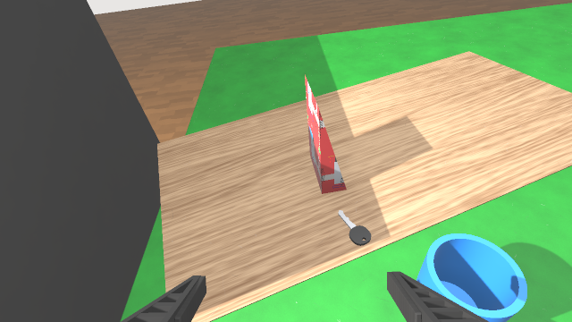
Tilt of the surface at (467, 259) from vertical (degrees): 1°
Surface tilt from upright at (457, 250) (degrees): 0°
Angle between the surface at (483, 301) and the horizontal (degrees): 87°
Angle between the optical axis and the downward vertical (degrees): 48°
